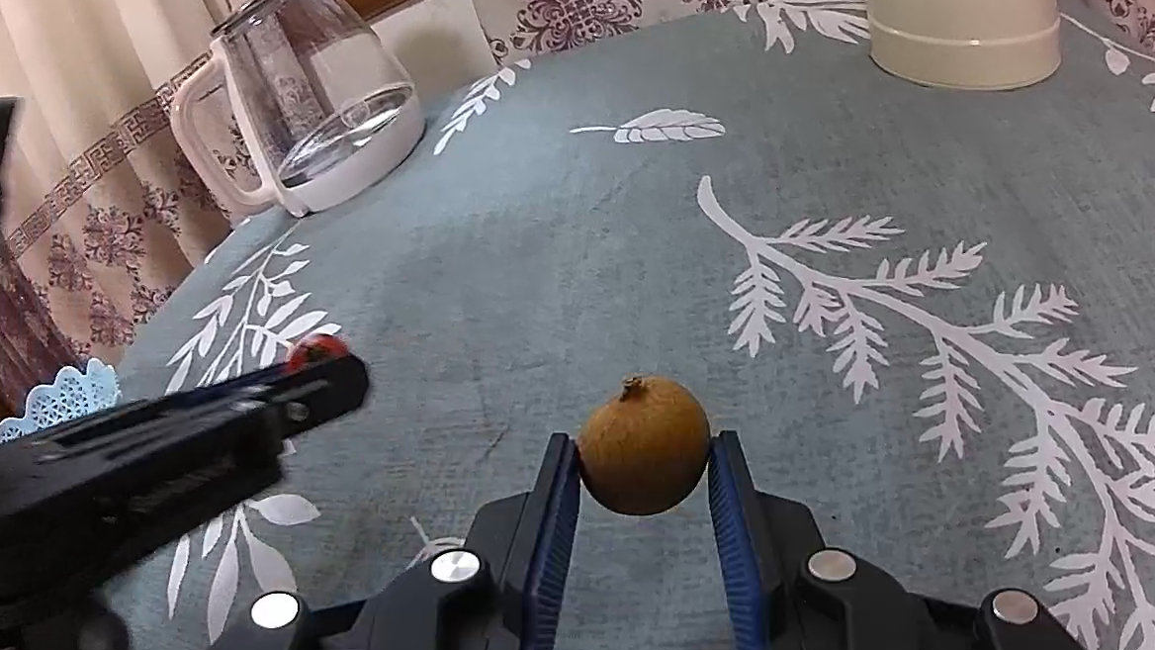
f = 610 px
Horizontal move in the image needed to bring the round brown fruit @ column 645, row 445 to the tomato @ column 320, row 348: left.
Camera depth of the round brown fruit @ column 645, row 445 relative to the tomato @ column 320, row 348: closer.
